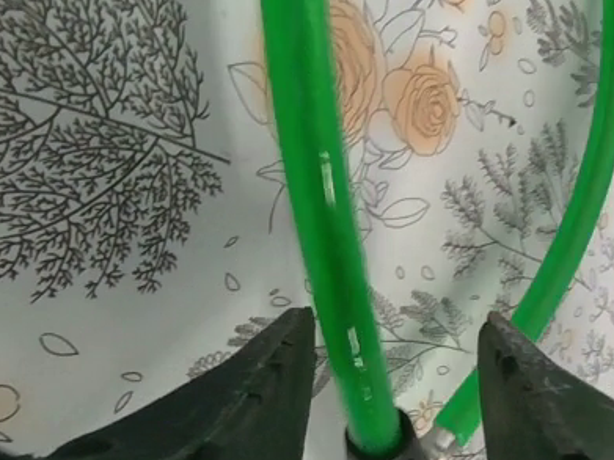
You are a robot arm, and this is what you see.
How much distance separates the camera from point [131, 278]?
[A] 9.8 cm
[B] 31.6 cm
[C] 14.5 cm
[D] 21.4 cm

C

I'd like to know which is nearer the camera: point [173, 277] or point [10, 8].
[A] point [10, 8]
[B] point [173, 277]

A

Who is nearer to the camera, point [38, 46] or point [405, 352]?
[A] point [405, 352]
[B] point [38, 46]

B

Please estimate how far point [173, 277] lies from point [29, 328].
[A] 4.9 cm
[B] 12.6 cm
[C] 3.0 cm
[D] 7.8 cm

C

